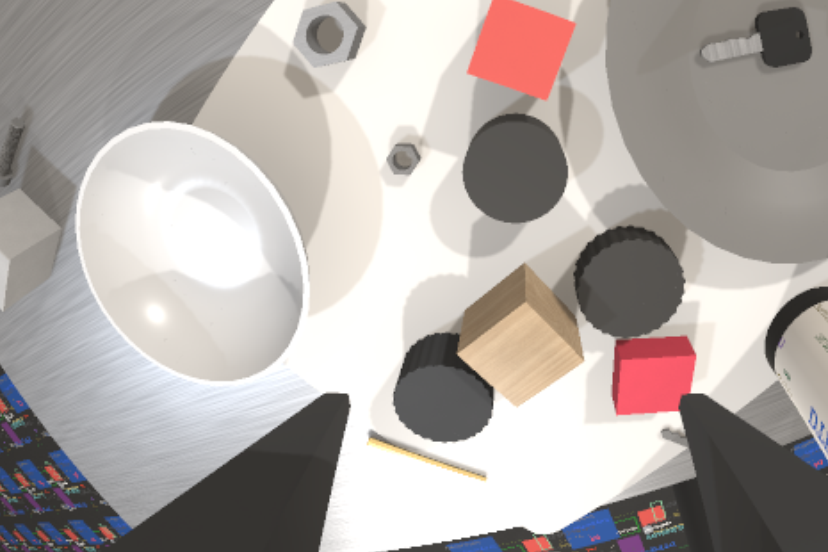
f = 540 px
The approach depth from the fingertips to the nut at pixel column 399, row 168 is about 5.2 inches.
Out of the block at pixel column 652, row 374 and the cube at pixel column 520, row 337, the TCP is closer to the cube.
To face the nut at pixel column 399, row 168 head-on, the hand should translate 1.9 inches left and 0.8 inches up.
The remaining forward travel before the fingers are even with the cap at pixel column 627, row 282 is 4.6 inches.
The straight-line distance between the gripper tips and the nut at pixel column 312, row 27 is 7.0 inches.
